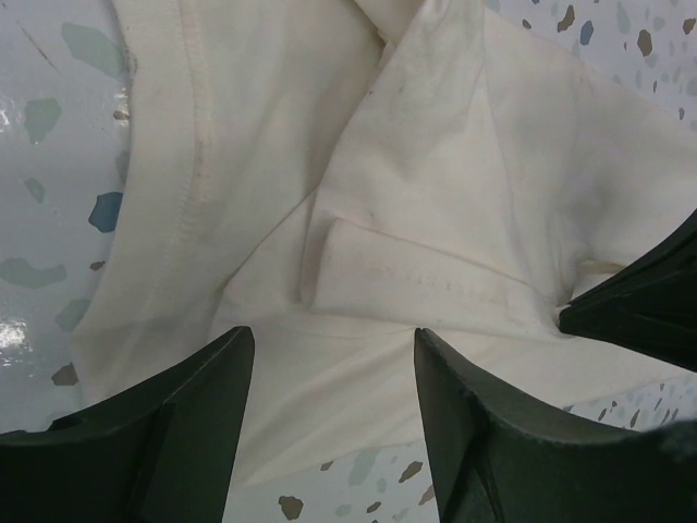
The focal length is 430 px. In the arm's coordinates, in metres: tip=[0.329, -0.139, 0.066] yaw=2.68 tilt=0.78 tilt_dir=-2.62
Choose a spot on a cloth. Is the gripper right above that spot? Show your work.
Cloth: pixel (477, 179)
Going straight down, the gripper lands at: (279, 296)
Gap right in the image ≈ 0.104 m
Gap up in the image ≈ 0.053 m
Image right, in the arm's axes = (cos(yaw), sin(yaw)) = (cos(2.68), sin(2.68)) = (-0.895, 0.445)
Image up, in the arm's axes = (-sin(yaw), cos(yaw)) = (-0.445, -0.895)
Move = gap right × image right + gap up × image up = 0.104 × (-0.895, 0.445) + 0.053 × (-0.445, -0.895) = (-0.117, -0.001) m
New position = tip + move = (0.329, -0.139) + (-0.117, -0.001) = (0.212, -0.140) m
Distance to move = √((-0.117)² + (-0.001)²) = 0.117 m
Lined up (within 0.02 m)? 0.117 ≥ 0.02, so no
